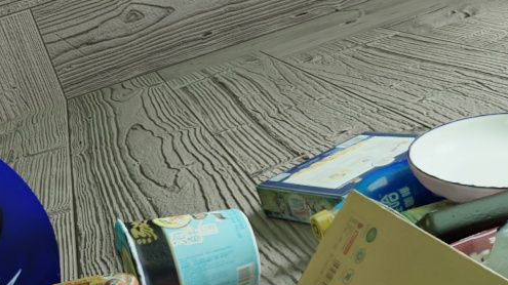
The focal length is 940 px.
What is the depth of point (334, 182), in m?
1.078
